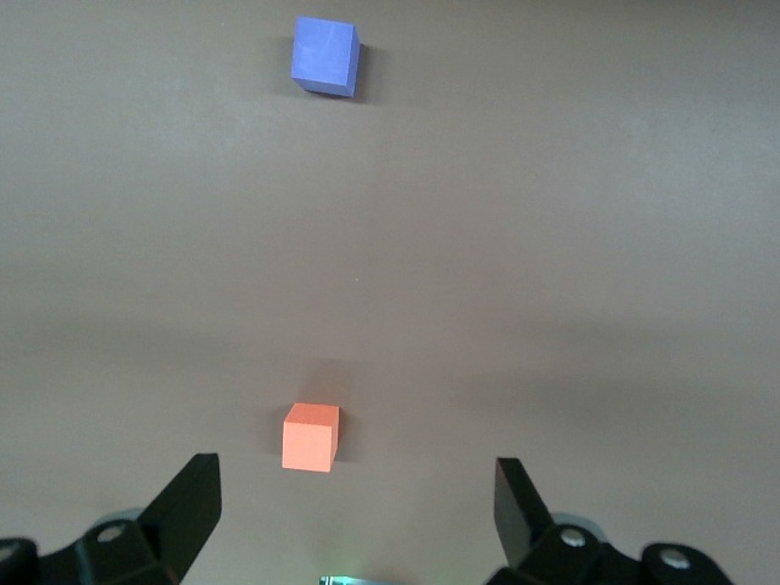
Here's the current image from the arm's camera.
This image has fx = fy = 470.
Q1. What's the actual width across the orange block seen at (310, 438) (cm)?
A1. To grasp the orange block seen at (310, 438), the gripper must open about 6.7 cm.

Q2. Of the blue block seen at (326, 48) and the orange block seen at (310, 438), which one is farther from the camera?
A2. Between the orange block seen at (310, 438) and the blue block seen at (326, 48), the more distant from the lens is the orange block.

